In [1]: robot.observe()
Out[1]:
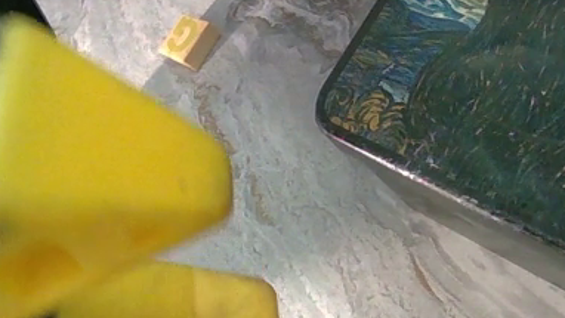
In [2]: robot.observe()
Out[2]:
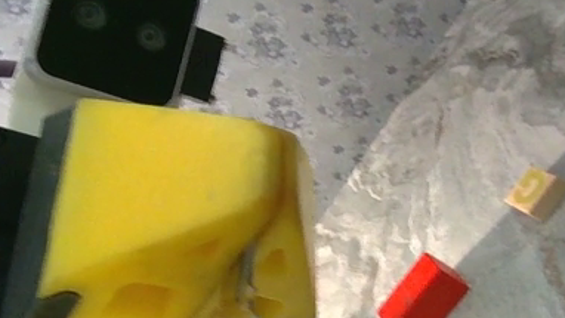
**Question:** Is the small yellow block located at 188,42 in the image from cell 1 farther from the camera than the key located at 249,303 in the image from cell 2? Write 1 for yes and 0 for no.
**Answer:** 1

